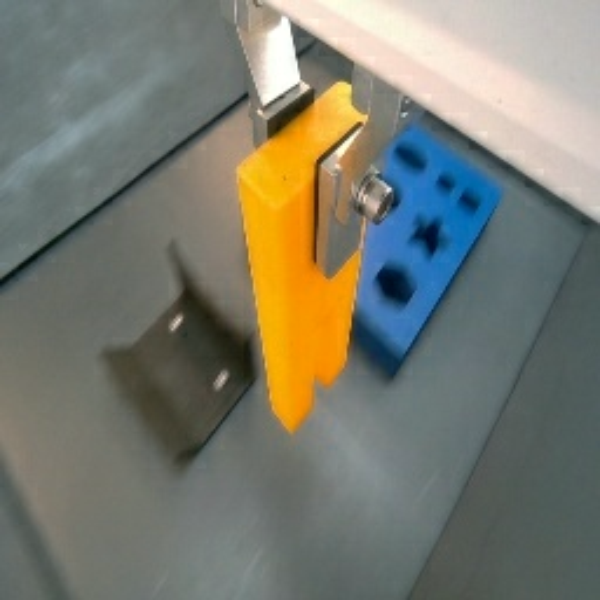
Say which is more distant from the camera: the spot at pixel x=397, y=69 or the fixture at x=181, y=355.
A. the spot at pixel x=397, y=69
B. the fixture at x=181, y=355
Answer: B
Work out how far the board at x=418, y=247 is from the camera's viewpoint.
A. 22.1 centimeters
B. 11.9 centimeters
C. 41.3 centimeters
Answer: C
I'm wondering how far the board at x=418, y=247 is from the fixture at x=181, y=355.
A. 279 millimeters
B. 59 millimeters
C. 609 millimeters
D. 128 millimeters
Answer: A
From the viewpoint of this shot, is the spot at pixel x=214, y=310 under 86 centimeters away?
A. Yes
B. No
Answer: A
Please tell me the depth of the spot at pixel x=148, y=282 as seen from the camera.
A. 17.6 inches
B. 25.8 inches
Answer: A
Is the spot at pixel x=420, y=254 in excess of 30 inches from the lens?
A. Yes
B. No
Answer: B
